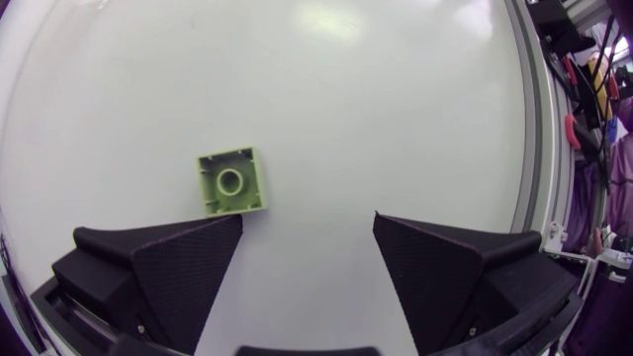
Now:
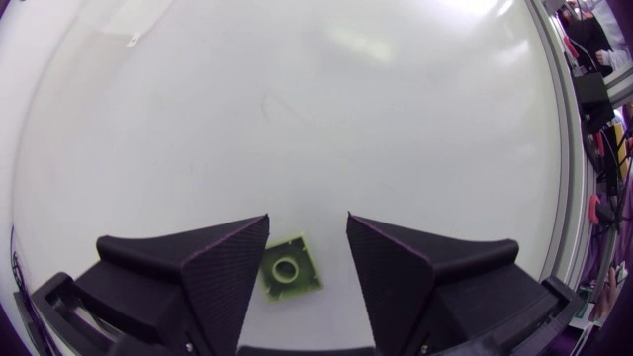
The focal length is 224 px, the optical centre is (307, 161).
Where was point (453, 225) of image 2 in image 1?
[379, 106]
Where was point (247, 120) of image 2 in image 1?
[183, 31]
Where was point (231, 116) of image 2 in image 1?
[172, 31]
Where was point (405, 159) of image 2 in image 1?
[316, 43]
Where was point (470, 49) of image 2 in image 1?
out of view
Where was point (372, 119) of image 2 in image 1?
[285, 16]
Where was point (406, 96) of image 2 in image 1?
[320, 0]
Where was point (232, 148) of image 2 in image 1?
[169, 52]
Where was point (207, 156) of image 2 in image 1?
[150, 62]
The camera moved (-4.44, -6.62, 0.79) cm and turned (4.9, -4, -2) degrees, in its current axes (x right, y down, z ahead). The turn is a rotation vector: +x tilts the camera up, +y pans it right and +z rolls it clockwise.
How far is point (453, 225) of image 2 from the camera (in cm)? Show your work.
Same point in image 1: (379, 106)
Lens distortion: too large to triangulate
Depth by eye ≈ 12.7 cm
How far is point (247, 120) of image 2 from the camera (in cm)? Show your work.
Same point in image 1: (183, 31)
Lens distortion: too large to triangulate
Depth by eye ≈ 14.1 cm
